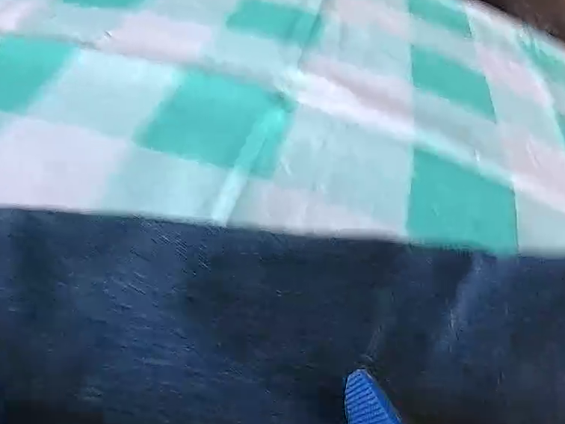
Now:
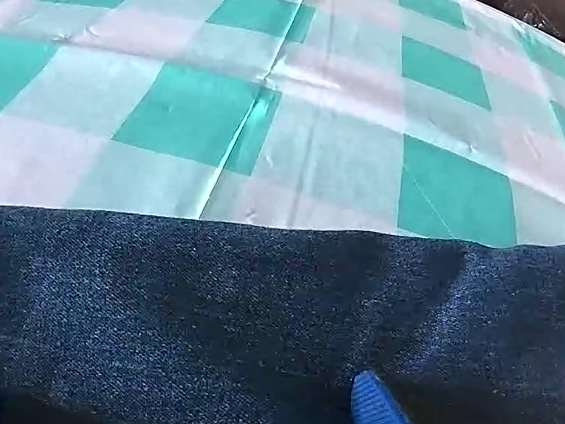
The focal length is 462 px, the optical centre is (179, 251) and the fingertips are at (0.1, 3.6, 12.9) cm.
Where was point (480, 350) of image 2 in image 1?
[484, 352]
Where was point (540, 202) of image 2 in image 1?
[542, 211]
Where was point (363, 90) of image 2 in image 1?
[373, 98]
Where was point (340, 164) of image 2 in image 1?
[354, 172]
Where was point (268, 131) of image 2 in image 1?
[285, 139]
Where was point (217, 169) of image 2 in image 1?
[238, 174]
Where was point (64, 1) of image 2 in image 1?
[81, 3]
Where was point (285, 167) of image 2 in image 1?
[301, 174]
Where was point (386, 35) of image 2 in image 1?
[394, 43]
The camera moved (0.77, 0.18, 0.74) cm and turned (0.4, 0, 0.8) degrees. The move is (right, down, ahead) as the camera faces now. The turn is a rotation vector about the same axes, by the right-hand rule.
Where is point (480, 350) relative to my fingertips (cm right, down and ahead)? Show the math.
Same point in image 1: (484, 352)
Lens distortion: too large to triangulate
Estimated depth ≈ 11.3 cm
Right of the camera ≈ 8.9 cm
Down from the camera ≈ 2.9 cm
Offset = (right, down, depth) - fingertips = (8.9, 2.9, 11.3) - (0.1, 3.6, 12.9) = (8.8, -0.7, -1.6) cm
Would the fingertips close on that exact spot? no
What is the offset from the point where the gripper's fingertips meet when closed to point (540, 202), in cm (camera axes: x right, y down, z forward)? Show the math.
Same point in image 1: (542, 211)
Lens distortion: too large to triangulate
Estimated depth ≈ 16.5 cm
Right of the camera ≈ 16.8 cm
Down from the camera ≈ -2.3 cm
Offset = (right, down, depth) - fingertips = (16.8, -2.3, 16.5) - (0.1, 3.6, 12.9) = (16.7, -5.9, 3.6) cm
Would the fingertips close on that exact spot? no
